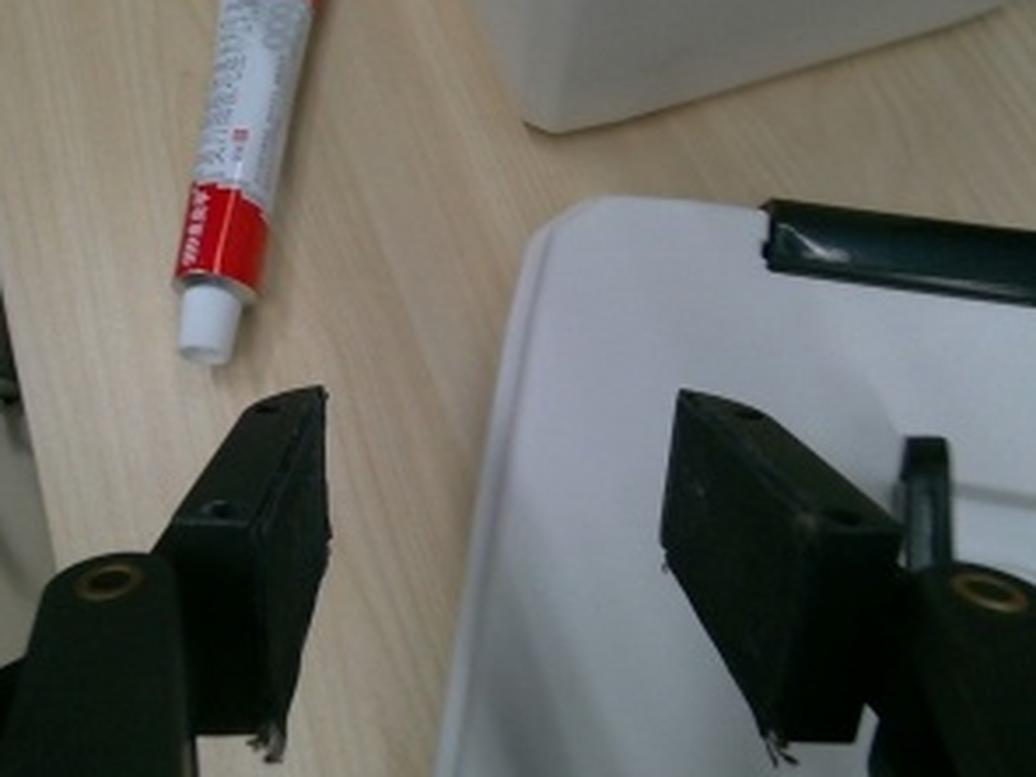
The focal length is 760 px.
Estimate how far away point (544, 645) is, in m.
0.155
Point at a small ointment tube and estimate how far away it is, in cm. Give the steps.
Position in the image: (239, 218)
Endpoints: (197, 155), (277, 169)
Span in the image = √((277 − 197)² + (169 − 155)²) = 81 px
Physical span ≈ 2.1 cm
Depth = focal length × physical span ÷ span in the image = 760 × 2.1 ÷ 81 = 19.7 cm
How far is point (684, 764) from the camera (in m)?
0.148
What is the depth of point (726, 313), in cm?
17.3
